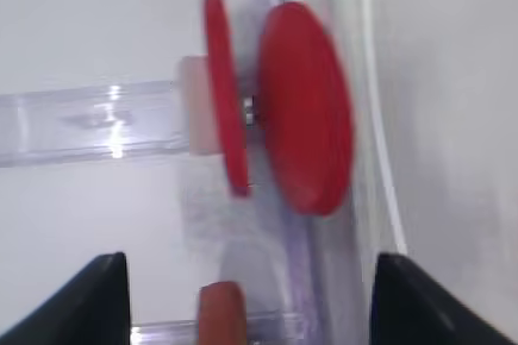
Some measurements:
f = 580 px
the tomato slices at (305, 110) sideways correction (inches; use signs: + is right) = 0.8
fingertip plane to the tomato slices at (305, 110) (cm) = 8.6
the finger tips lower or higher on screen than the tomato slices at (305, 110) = lower
